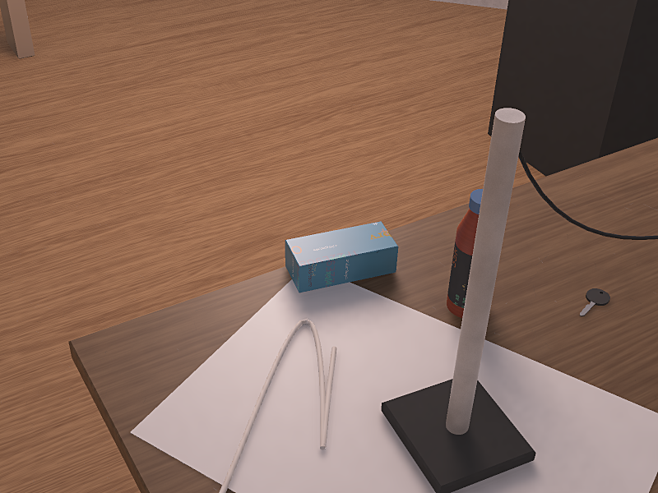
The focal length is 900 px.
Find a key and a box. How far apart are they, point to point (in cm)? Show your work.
Key: pixel (595, 299), depth ≈ 104.0 cm
Box: pixel (340, 256), depth ≈ 102.9 cm
Gap across the image ≈ 29.8 cm
Depth gap = 104.0 - 102.9 = 1.1 cm
Total distance = sqrt(gap across the image^2 + depth gap^2) = sqrt(29.8^2 + 1.1^2) = 29.8 cm
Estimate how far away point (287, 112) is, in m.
3.133
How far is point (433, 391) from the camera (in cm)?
90.3
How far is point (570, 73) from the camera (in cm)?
261.8
